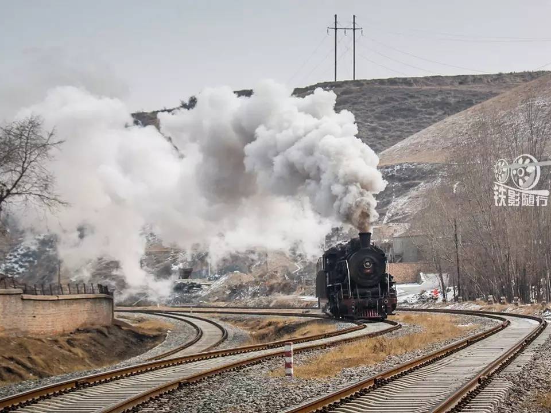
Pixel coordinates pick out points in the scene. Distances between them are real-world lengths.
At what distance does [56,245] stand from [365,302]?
44.7 m

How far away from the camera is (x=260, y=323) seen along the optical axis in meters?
37.9

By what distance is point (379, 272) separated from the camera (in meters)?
29.2

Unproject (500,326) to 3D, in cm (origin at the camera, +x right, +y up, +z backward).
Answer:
(727, -387, -2552)

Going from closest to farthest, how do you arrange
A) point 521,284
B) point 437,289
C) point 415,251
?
point 521,284, point 437,289, point 415,251

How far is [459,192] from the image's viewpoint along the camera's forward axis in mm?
54770

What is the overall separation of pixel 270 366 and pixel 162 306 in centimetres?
4832

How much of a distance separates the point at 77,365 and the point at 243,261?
5217cm

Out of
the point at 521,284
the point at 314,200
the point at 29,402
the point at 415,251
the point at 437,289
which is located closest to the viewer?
the point at 29,402

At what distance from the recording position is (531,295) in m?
52.0

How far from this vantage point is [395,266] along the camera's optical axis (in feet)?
227

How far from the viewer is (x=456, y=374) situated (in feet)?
45.3

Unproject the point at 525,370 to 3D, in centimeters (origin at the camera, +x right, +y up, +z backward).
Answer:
(441, -289, -1393)

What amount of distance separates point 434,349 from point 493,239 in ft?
106

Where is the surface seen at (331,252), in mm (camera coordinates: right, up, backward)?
(2217, -1830, -31300)

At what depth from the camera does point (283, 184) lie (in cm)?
3359

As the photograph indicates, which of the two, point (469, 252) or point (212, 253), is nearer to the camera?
point (469, 252)

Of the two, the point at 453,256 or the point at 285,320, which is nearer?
the point at 285,320

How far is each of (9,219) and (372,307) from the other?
5578 cm

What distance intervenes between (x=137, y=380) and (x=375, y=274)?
16121 millimetres

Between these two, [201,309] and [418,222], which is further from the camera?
[418,222]

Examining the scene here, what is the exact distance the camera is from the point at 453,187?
2219 inches

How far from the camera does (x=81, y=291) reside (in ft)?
161
